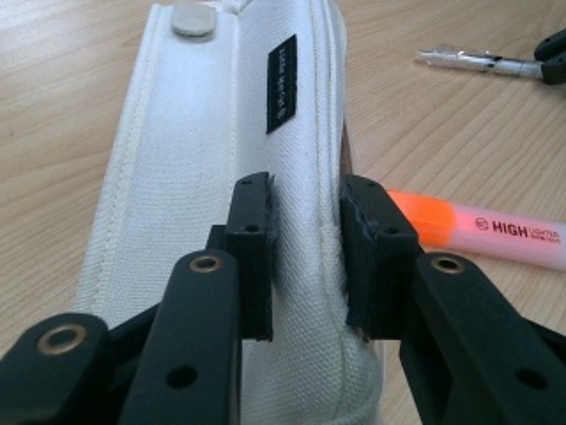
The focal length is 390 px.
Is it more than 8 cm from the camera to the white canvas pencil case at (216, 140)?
Yes
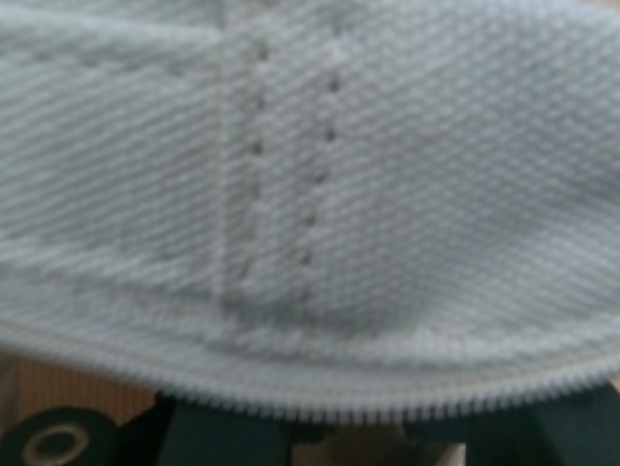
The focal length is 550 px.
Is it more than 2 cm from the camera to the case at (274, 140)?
Yes
